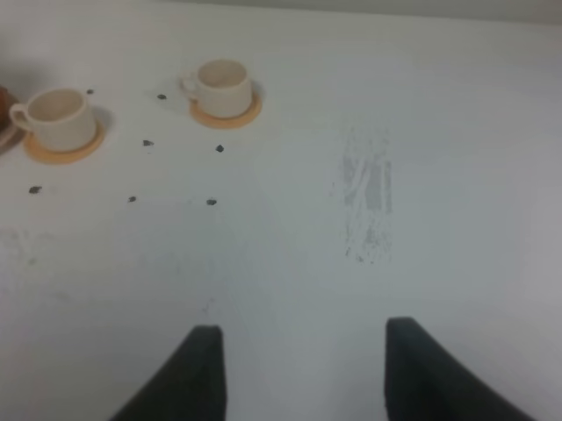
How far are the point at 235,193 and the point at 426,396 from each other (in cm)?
38.5

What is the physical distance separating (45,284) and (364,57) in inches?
16.56

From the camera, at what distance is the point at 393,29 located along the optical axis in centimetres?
65.8

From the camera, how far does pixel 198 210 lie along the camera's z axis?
0.452 m

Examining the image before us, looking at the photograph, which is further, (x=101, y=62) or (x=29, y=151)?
(x=101, y=62)

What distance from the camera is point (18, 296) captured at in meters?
0.395

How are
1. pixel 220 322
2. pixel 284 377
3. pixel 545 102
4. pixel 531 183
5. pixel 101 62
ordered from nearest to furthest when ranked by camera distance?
1. pixel 284 377
2. pixel 220 322
3. pixel 531 183
4. pixel 545 102
5. pixel 101 62

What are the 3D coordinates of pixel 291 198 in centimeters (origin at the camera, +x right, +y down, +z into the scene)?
(1.1, -1.3, 46.0)

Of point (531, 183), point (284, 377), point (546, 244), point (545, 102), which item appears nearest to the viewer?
point (284, 377)

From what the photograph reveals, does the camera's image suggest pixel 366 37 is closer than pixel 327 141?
No

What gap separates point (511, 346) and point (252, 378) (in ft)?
0.578

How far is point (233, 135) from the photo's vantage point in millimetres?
521

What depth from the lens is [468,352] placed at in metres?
0.359

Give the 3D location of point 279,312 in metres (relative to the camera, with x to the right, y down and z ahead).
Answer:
(0.000, 0.071, 0.381)

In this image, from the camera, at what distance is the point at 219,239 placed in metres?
0.430

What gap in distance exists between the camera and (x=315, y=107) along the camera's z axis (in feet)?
1.808

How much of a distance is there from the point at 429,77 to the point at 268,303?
1.113 ft

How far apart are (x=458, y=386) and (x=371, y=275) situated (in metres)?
0.319

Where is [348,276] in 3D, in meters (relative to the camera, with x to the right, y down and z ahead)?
(0.053, 0.048, 0.402)

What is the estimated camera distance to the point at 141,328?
375 mm

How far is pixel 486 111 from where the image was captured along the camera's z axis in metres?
0.540

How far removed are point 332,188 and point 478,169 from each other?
13.4cm

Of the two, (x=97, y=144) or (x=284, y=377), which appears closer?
(x=284, y=377)
